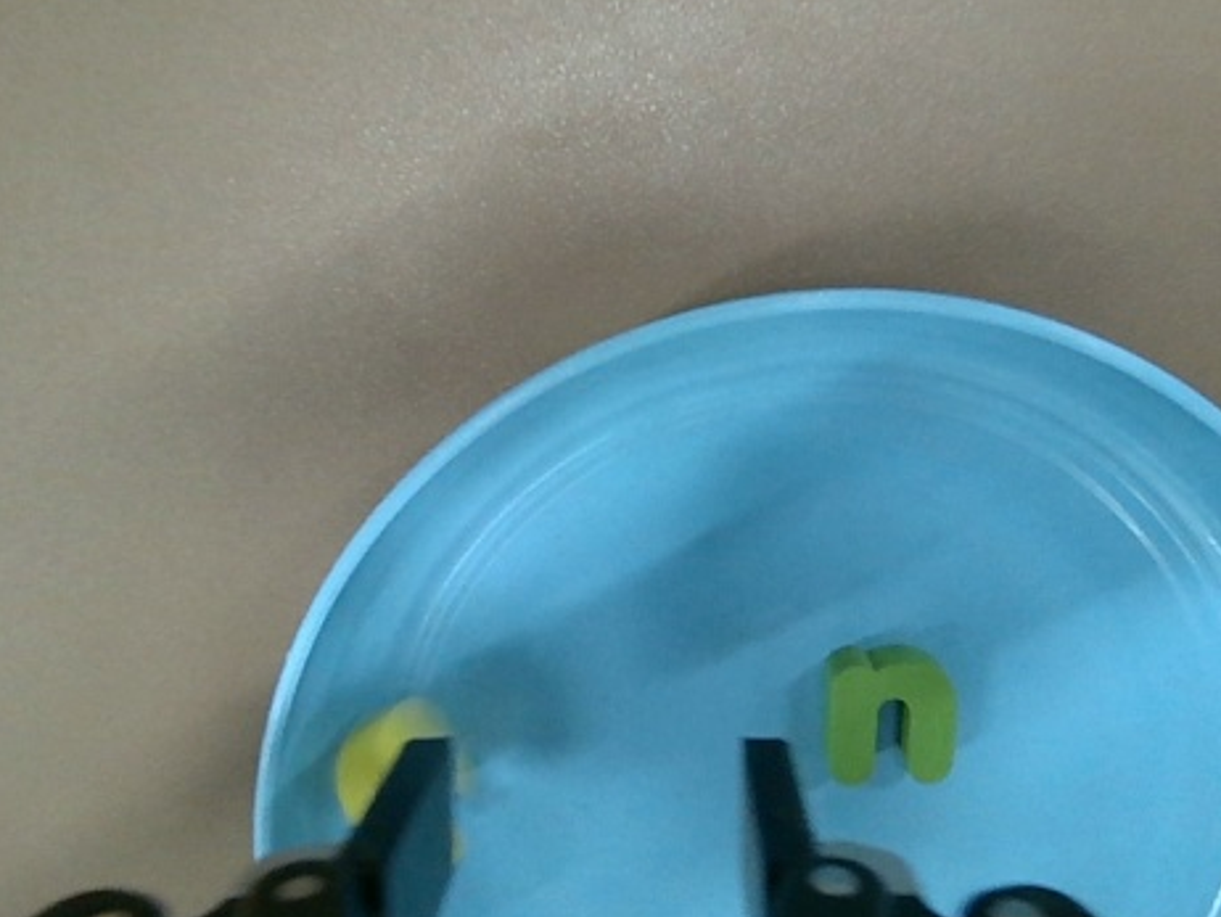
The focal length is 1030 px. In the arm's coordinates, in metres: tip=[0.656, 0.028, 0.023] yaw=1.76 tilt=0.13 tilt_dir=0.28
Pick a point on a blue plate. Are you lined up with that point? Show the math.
Blue plate: pixel (625, 572)
Spot straight below the gripper: (600, 717)
Error right in the image ~ 0.005 m
Error up in the image ~ 0.028 m
Image right, in the arm's axes = (cos(yaw), sin(yaw)) = (cos(1.76), sin(1.76)) = (-0.188, 0.982)
Image up, in the arm's axes = (-sin(yaw), cos(yaw)) = (-0.982, -0.188)
Move = error right * image right + error up * image up = 0.005 * (-0.188, 0.982) + 0.028 * (-0.982, -0.188) = (-0.028, 0.000) m
Goal = tip + move = (0.656, 0.028) + (-0.028, 0.000) = (0.628, 0.028) m
Distance to move = sqrt((-0.028)**2 + 0.000**2) = 0.028 m
Lined up (within 0.02 m)? 0.028 >= 0.02, so no
